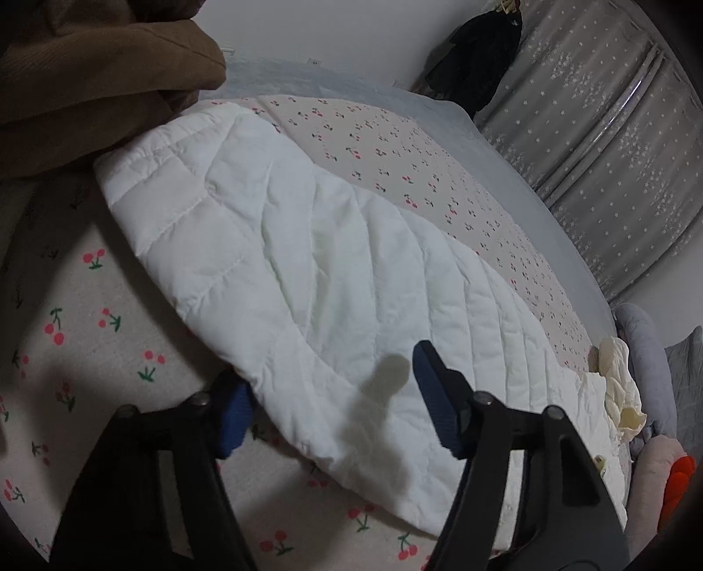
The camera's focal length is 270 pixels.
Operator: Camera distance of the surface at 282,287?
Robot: about 11.2 centimeters
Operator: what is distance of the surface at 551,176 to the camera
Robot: about 148.0 centimeters
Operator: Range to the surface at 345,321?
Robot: about 12.1 centimeters
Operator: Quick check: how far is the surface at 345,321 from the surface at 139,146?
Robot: about 13.4 centimeters
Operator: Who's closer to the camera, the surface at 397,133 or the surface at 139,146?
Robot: the surface at 139,146
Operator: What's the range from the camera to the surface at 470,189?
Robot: about 37.3 centimeters
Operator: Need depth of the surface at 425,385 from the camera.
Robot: about 9.8 centimeters
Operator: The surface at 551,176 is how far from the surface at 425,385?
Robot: about 225.2 centimeters
